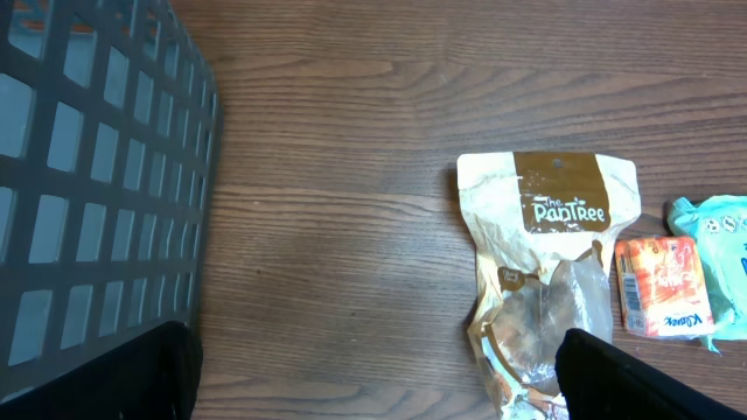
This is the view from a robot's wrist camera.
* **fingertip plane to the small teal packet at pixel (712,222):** 19.5cm.
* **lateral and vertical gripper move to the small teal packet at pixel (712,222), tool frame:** 26.9cm to the right, 6.7cm down.
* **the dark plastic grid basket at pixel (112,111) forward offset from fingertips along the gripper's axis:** 10.7cm.
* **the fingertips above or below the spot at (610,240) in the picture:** Below.
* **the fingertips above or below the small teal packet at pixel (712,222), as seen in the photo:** Below.
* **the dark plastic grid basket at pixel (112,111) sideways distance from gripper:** 12.2cm to the left.
